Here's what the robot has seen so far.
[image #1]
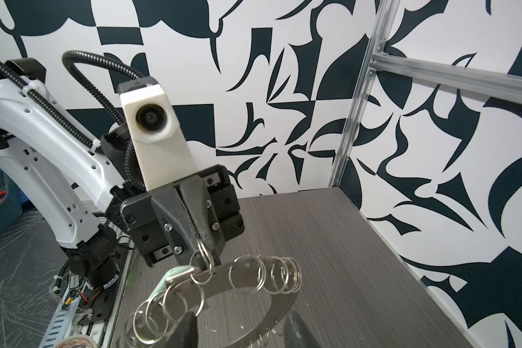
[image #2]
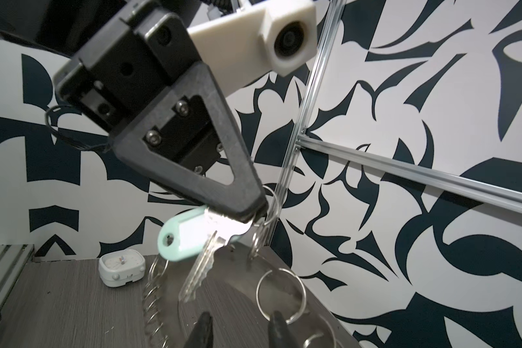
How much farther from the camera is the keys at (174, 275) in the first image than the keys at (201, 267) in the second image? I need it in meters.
0.033
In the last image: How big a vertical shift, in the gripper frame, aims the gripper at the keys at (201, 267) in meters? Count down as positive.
-0.019
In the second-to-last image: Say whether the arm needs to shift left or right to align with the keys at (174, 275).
left
